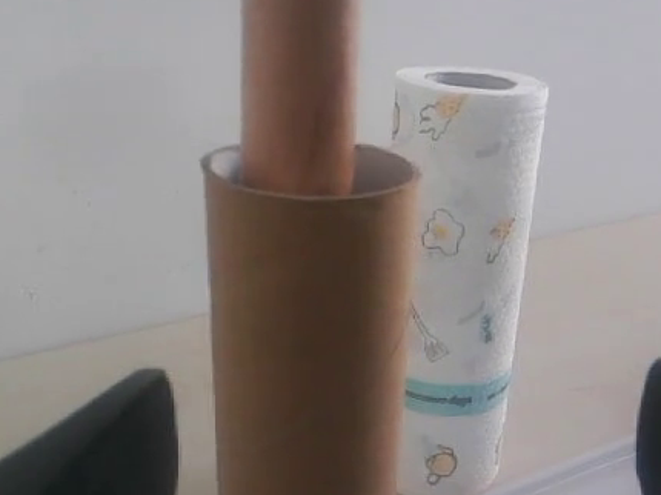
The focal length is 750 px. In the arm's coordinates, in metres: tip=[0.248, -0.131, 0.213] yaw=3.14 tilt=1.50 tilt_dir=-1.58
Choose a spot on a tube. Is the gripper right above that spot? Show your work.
Tube: pixel (312, 408)
Going straight down, the gripper lands: below the image
Gap right in the image ≈ -0.021 m
Gap up in the image ≈ 0.043 m
Image right, in the arm's axes = (cos(yaw), sin(yaw)) = (cos(3.14), sin(3.14)) = (-1.000, 0.002)
Image up, in the arm's axes = (-sin(yaw), cos(yaw)) = (-0.002, -1.000)
Move = gap right × image right + gap up × image up = -0.021 × (-1.000, 0.002) + 0.043 × (-0.002, -1.000) = (0.021, -0.043) m
Target = tip + move = (0.248, -0.131) + (0.021, -0.043) = (0.269, -0.174) m
Length of the move = √(0.021² + (-0.043)²) = 0.048 m
Lined up (within 0.02 m)? 0.048 ≥ 0.02, so no
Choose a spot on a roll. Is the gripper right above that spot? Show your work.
Roll: pixel (474, 269)
Going straight down, the gripper lands: below the image
Gap right in the image ≈ 0.042 m
Gap up in the image ≈ 0.259 m
Image right, in the arm's axes = (cos(yaw), sin(yaw)) = (cos(3.14), sin(3.14)) = (-1.000, 0.002)
Image up, in the arm's axes = (-sin(yaw), cos(yaw)) = (-0.002, -1.000)
Move = gap right × image right + gap up × image up = 0.042 × (-1.000, 0.002) + 0.259 × (-0.002, -1.000) = (-0.043, -0.259) m
Target = tip + move = (0.248, -0.131) + (-0.043, -0.259) = (0.205, -0.390) m
Length of the move = √((-0.043)² + (-0.259)²) = 0.263 m
Lined up (within 0.02 m)? 0.263 ≥ 0.02, so no
